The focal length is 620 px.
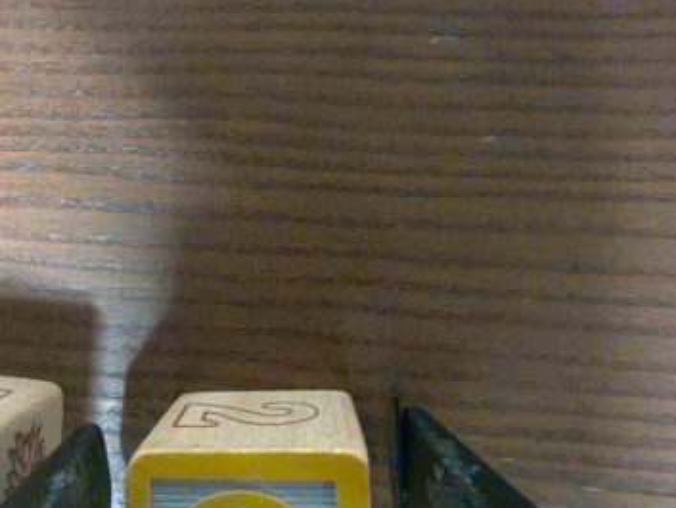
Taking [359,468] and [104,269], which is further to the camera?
[104,269]

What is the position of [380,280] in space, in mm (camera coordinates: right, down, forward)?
(6, 4, 104)

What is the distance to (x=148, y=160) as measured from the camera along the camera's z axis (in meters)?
0.101

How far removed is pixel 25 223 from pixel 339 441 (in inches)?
2.54

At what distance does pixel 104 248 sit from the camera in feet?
0.331

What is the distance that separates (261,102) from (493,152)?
0.126 feet

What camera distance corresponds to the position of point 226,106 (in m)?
0.102

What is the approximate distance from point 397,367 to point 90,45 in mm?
74

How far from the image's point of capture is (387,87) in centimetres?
10.3

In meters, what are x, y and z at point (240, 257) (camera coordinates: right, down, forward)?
(-0.016, 0.001, 0.102)

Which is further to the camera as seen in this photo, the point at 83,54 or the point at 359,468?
the point at 83,54

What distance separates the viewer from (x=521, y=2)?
104 millimetres

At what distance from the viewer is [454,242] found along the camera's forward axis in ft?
0.343

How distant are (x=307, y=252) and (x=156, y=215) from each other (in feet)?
0.086

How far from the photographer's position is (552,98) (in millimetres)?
105

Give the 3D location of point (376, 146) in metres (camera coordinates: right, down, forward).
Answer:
(0.006, -0.017, 0.103)

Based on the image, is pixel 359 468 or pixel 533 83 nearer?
pixel 359 468

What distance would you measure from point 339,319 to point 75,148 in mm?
53

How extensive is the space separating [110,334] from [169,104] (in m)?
0.040

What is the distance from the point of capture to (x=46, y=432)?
0.308ft

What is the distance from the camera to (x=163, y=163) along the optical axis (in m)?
0.101
